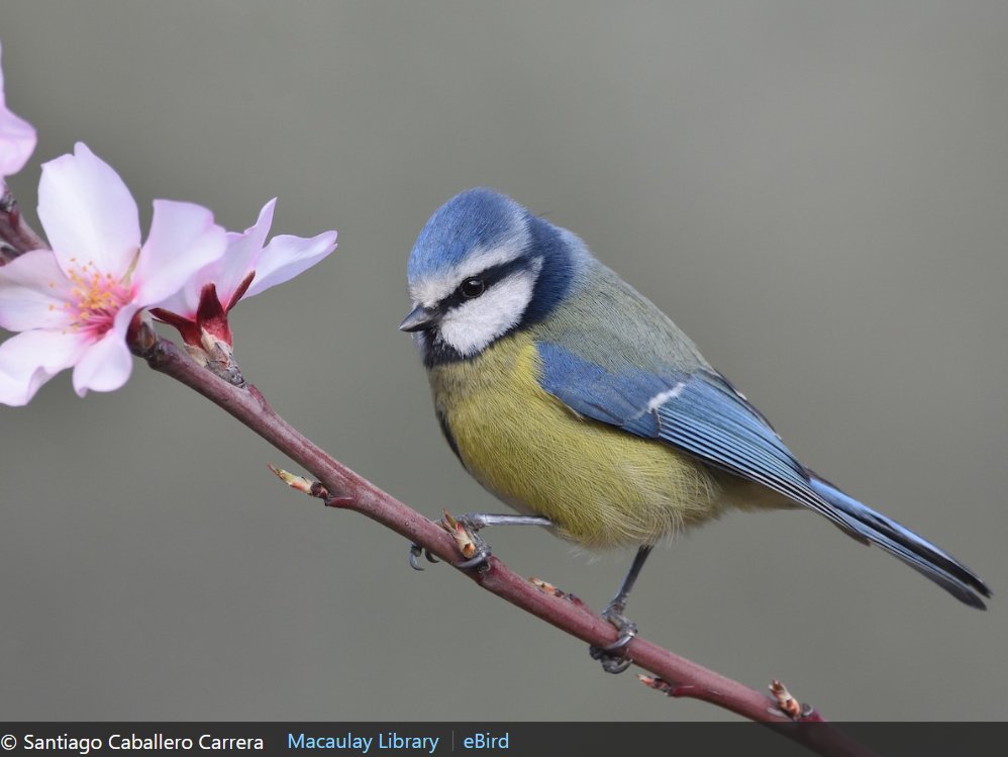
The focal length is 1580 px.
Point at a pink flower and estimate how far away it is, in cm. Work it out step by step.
Pixel: (237, 282)
Edge pixels: (179, 328), (334, 231)
Span in pixels = √((334 − 179)² + (328 − 231)²) = 183 px
Actual span ≈ 3.0 cm
Depth = focal length × actual span / span in pixels = 1580 × 3.0 / 183 = 25.9 cm
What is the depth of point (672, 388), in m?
0.390
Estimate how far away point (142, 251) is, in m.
0.243
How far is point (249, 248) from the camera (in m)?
0.256
